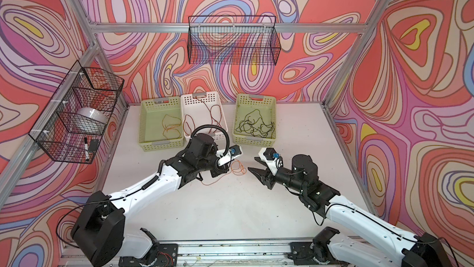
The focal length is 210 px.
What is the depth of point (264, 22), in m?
0.932
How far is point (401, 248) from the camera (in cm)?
43.1
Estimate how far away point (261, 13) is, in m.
0.924
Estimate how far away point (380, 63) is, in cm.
87.3
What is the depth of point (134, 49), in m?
1.016
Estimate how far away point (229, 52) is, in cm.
104.7
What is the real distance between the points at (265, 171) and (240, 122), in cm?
46.9
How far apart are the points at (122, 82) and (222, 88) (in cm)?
54.1
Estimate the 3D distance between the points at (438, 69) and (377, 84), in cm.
25.0
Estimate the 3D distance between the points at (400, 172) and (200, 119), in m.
0.881
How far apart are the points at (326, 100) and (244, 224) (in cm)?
88.3
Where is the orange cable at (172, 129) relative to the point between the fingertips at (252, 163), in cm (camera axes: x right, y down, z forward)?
-36.1, -11.9, 31.5
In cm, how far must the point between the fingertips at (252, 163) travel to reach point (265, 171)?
8.9
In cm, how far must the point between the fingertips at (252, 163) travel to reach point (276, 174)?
11.1
